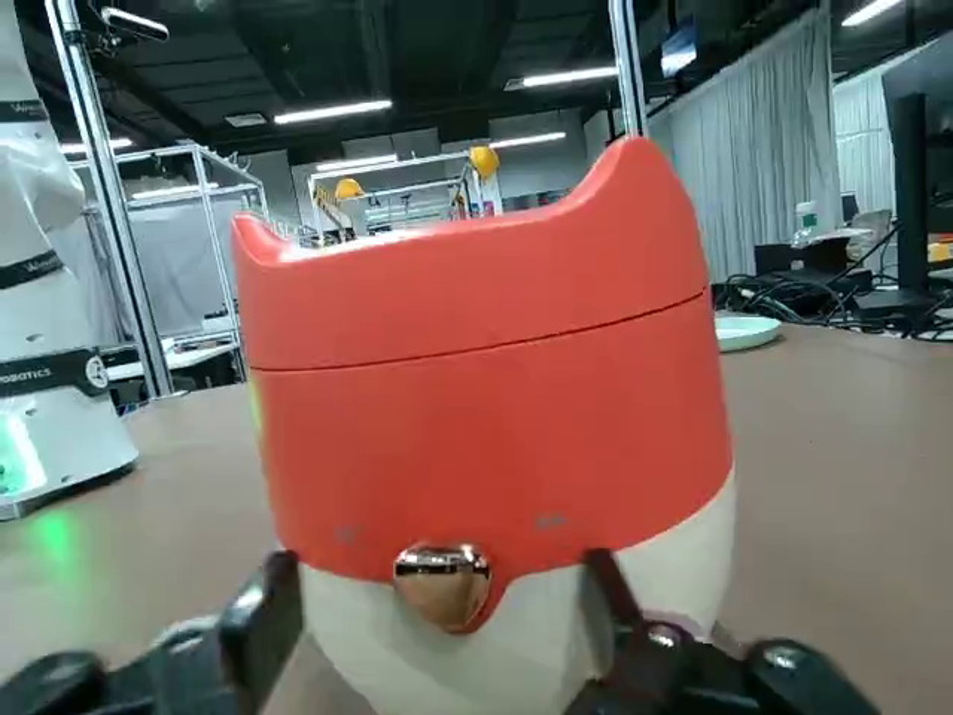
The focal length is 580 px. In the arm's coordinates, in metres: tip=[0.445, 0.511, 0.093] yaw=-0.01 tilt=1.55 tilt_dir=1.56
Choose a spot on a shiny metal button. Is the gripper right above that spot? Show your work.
Shiny metal button: at (441, 581)
Spot straight below the gripper: (446, 562)
Offset right in the image ≈ -0.001 m
Offset up in the image ≈ -0.006 m
Image right, in the arm's axes = (cos(yaw), sin(yaw)) = (cos(-0.01), sin(-0.01)) = (1.000, -0.010)
Image up, in the arm's axes = (-sin(yaw), cos(yaw)) = (0.010, 1.000)
Move = offset right × image right + offset up × image up = -0.001 × (1.000, -0.010) + (-0.006) × (0.010, 1.000) = (-0.001, -0.006) m
Target = tip + move = (0.445, 0.511) + (-0.001, -0.006) = (0.444, 0.505) m
Length of the move = √((-0.001)² + (-0.006)²) = 0.006 m
Lined up (within 0.02 m)? 0.006 < 0.02, so yes
